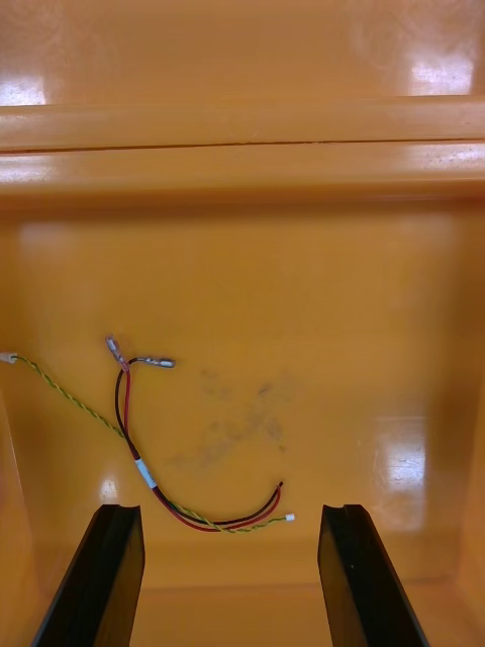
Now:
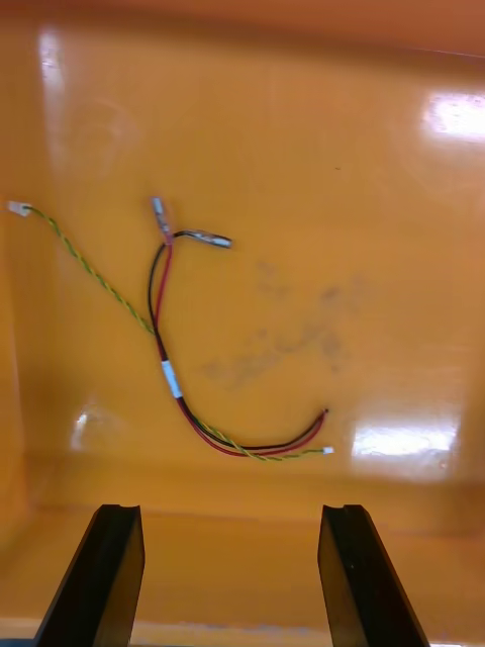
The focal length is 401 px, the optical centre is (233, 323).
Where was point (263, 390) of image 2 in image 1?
[223, 473]
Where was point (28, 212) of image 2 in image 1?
[15, 360]
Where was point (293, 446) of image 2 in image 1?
[258, 517]
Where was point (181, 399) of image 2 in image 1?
[156, 489]
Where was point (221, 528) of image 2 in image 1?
[209, 597]
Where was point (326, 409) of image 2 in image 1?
[281, 482]
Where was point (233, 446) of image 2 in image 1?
[207, 523]
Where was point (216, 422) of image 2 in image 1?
[189, 504]
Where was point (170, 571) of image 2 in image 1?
[163, 644]
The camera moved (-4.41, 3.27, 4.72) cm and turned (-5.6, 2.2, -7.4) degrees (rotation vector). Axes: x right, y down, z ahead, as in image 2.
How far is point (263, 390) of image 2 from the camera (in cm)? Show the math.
Same point in image 1: (223, 473)
Lens distortion: small
Without the rotation = (223, 473) rotated by (5.6, -2.2, 7.4) degrees = (192, 427)
Parallax in x = 192 - 263 = -71 px
Pixels from centre = 192 - 233 = -41 px
Depth = (focal length * move right - pixels from centre * move ahead) / parallax = (401 * (-4.41) - (-41) * 4.72) / (-71) = (-1768.41 - (-193.52)) / (-71) = -1574.89 / (-71) = 22.2 cm
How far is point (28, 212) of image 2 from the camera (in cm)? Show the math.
Same point in image 1: (15, 360)
Lens distortion: small
Without the rotation = (15, 360) rotated by (5.6, -2.2, 7.4) degrees = (-6, 291)
Parallax in y = 291 - 212 = 79 px
Pixels from centre = 291 - 323 = -32 px
Depth = (focal length * move down - pixels from centre * move ahead) / parallax = (401 * 3.27 - (-32) * 4.72) / 79 = (1311.27 - (-151.04)) / 79 = 1462.31 / 79 = 18.5 cm
